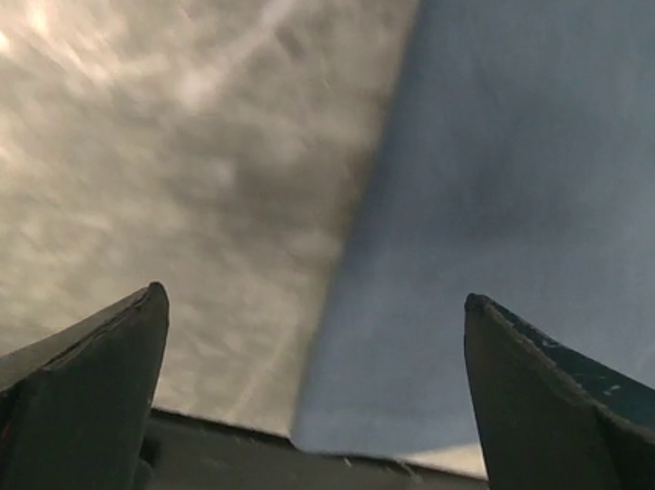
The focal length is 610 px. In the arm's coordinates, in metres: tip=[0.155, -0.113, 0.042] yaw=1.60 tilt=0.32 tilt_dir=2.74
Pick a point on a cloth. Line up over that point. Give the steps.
Cloth: at (607, 157)
Going straight down, the gripper lands at: (301, 219)
Gap right in the picture ≈ 0.091 m
Gap up in the picture ≈ 0.017 m
Picture right, in the arm's axes = (cos(yaw), sin(yaw)) = (cos(1.60), sin(1.60)) = (-0.029, 1.000)
Picture up, in the arm's axes = (-sin(yaw), cos(yaw)) = (-1.000, -0.029)
Move = gap right × picture right + gap up × picture up = 0.091 × (-0.029, 1.000) + 0.017 × (-1.000, -0.029) = (-0.020, 0.091) m
Goal = tip + move = (0.155, -0.113) + (-0.020, 0.091) = (0.135, -0.022) m
Distance to move = √((-0.020)² + 0.091²) = 0.093 m
Lined up before the move (within 0.02 m)? 0.093 ≥ 0.02, so no
